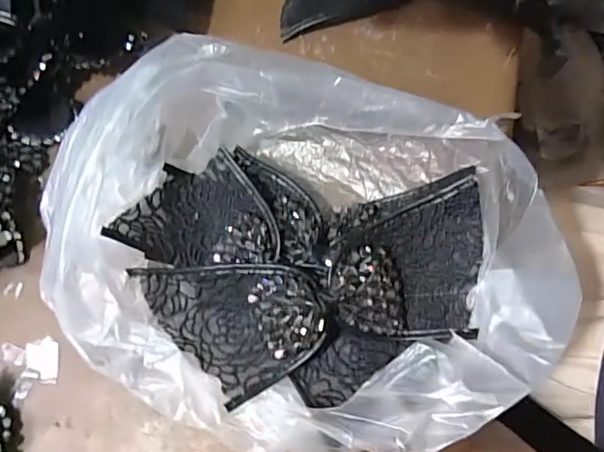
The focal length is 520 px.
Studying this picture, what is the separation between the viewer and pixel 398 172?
1.175 ft

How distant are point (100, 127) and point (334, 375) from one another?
0.20 metres

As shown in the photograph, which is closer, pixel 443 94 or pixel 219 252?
pixel 219 252

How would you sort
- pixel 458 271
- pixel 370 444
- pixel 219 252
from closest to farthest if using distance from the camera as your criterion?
pixel 370 444, pixel 458 271, pixel 219 252

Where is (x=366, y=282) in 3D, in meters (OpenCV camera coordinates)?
(0.039, 0.034, 0.311)

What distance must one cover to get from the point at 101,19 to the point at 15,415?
0.30 metres

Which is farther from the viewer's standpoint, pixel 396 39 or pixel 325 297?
pixel 396 39

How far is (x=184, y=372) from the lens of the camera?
1.020 feet

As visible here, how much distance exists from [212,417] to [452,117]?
23.3cm

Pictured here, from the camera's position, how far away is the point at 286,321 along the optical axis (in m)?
0.31

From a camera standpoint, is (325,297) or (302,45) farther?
(302,45)

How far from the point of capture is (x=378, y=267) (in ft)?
1.03

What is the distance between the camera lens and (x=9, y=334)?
1.223 feet

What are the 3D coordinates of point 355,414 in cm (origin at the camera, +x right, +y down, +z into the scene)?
(3.1, 10.9, 29.6)

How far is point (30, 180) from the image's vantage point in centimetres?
40.5

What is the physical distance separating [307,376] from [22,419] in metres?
0.20

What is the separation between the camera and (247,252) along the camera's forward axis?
33.3 cm

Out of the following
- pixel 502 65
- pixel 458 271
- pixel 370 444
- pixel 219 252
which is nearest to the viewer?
pixel 370 444

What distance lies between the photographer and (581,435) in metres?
0.37

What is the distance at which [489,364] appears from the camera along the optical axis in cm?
27.4

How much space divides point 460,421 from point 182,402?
0.516ft

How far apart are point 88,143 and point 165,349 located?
12.9cm

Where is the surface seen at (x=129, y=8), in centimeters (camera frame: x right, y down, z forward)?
(-13.5, -17.0, 41.8)
